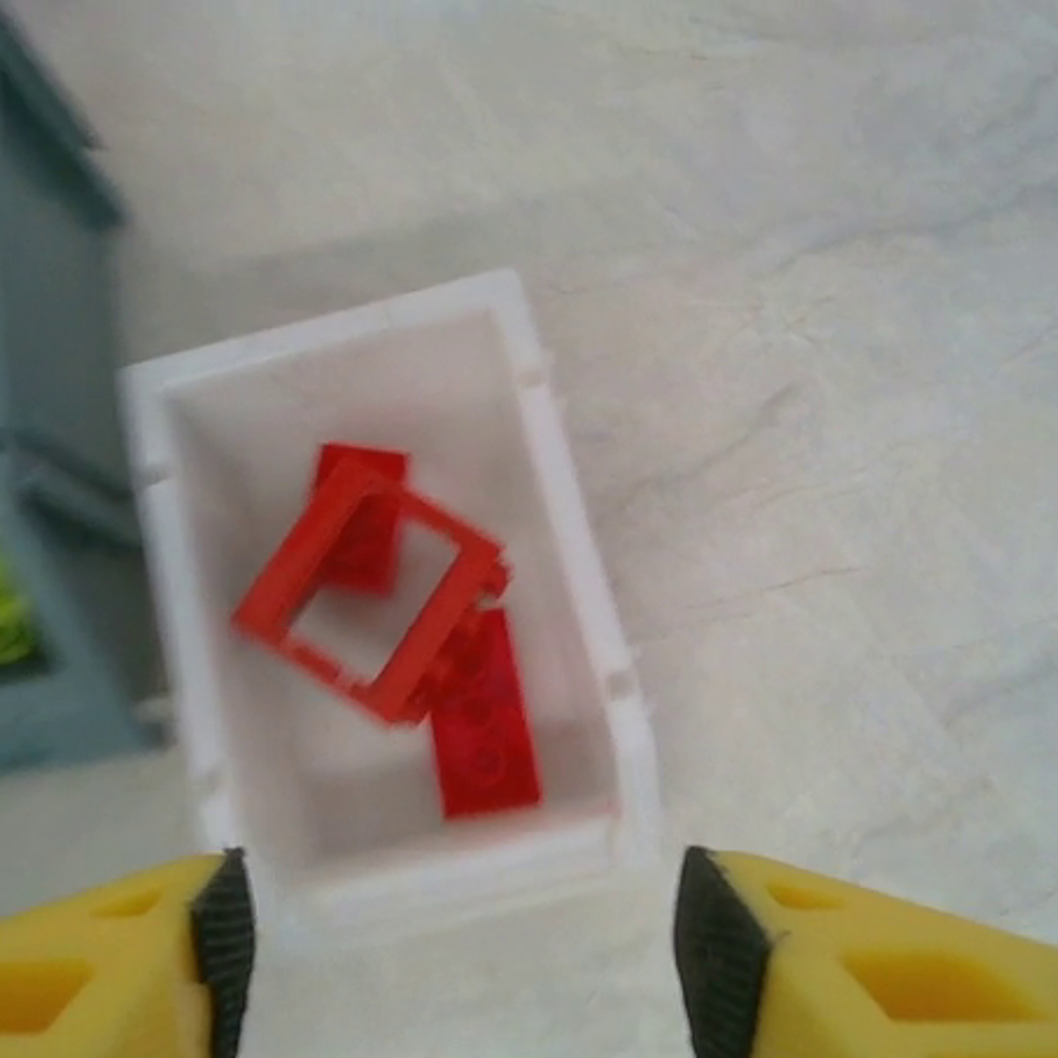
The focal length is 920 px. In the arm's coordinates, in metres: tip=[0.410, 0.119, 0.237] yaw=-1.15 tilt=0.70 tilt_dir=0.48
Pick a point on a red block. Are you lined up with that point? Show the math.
Red block: pixel (483, 732)
Spot straight below the gripper: (491, 821)
Error right in the image ~ -0.002 m
Error up in the image ~ 0.026 m
Image right, in the arm's axes = (cos(yaw), sin(yaw)) = (cos(-1.15), sin(-1.15)) = (0.408, -0.913)
Image up, in the arm's axes = (-sin(yaw), cos(yaw)) = (0.913, 0.408)
Move = error right * image right + error up * image up = -0.002 * (0.408, -0.913) + 0.026 * (0.913, 0.408) = (0.023, 0.012) m
Goal = tip + move = (0.410, 0.119) + (0.023, 0.012) = (0.433, 0.131) m
Length of the move = sqrt(0.023**2 + 0.012**2) = 0.026 m
Lined up (within 0.02 m)? 0.026 >= 0.02, so no
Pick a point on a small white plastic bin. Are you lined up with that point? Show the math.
Small white plastic bin: pixel (429, 376)
Spot straight below the gripper: (491, 821)
Error right in the image ~ -0.017 m
Error up in the image ~ 0.137 m
Image right, in the arm's axes = (cos(yaw), sin(yaw)) = (cos(-1.15), sin(-1.15)) = (0.408, -0.913)
Image up, in the arm's axes = (-sin(yaw), cos(yaw)) = (0.913, 0.408)
Move = error right * image right + error up * image up = -0.017 * (0.408, -0.913) + 0.137 * (0.913, 0.408) = (0.118, 0.071) m
Goal = tip + move = (0.410, 0.119) + (0.118, 0.071) = (0.528, 0.190) m
Length of the move = sqrt(0.118**2 + 0.071**2) = 0.138 m
Lined up (within 0.02 m)? 0.138 >= 0.02, so no
